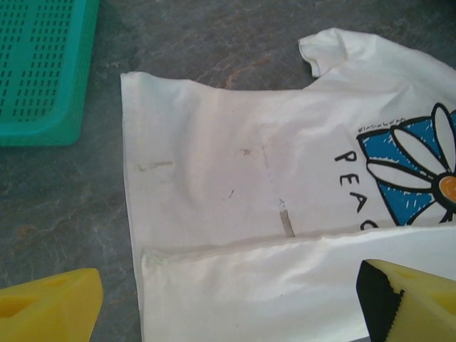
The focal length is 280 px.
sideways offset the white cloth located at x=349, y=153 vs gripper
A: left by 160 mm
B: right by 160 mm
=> B
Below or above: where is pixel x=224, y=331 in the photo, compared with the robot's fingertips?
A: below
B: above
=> A
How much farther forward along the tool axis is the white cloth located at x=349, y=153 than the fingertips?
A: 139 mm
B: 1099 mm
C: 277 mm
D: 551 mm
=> C
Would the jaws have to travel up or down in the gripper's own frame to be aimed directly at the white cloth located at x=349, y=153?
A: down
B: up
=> A
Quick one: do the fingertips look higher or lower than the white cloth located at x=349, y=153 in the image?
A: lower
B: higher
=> A
